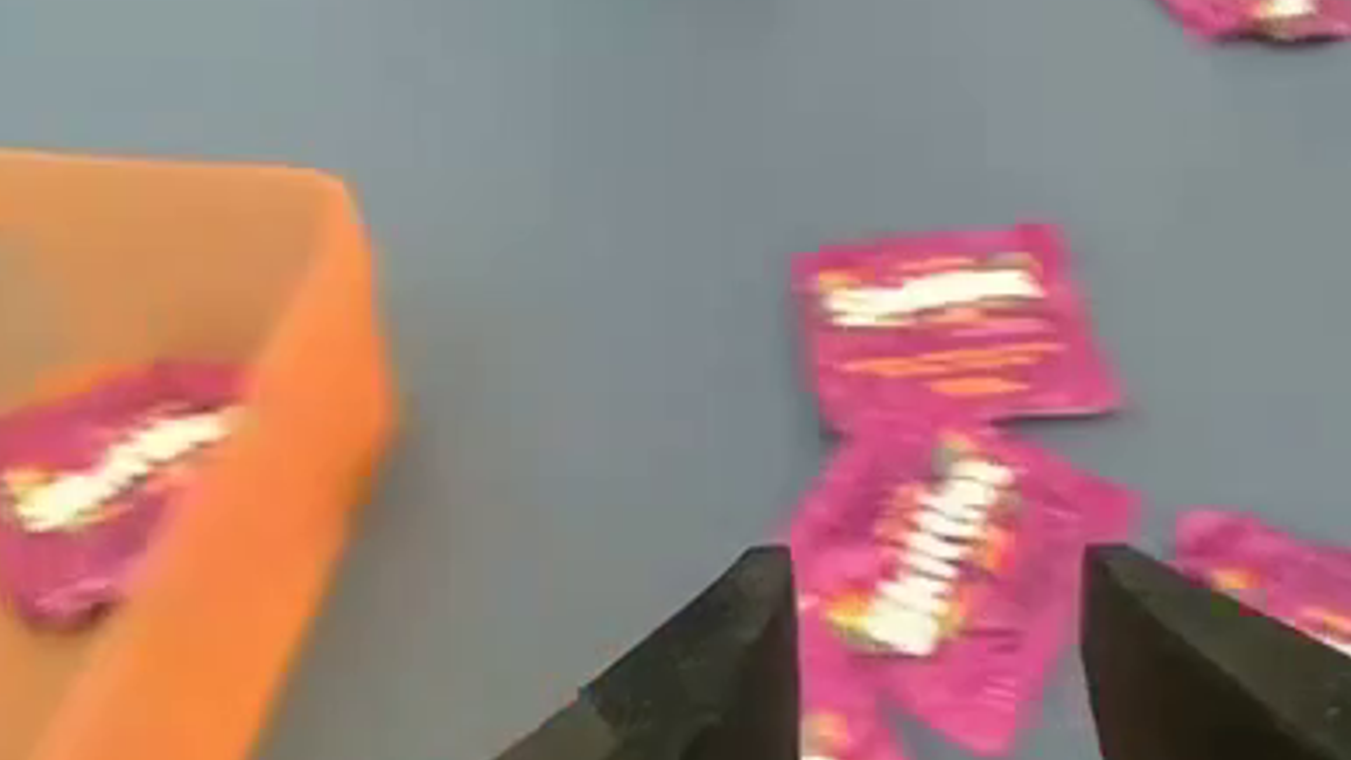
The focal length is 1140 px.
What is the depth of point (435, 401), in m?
0.312
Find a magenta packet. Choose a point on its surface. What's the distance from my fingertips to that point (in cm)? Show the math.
Where the fingertips would meet: at (932, 615), depth ≈ 11.0 cm
Magenta packet: at (946, 320), depth ≈ 32.4 cm
Forward = object depth - fingertip depth = 32.4 - 11.0 = 21.4 cm
Right of the fingertips ≈ 2.4 cm
Down from the fingertips ≈ -4.6 cm
Distance = sqrt(forward^2 + right^2 + down^2) = sqrt(21.4^2 + 2.4^2 + (-4.6)^2) = 22.0 cm
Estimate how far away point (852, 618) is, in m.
0.267
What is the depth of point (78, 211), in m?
0.284
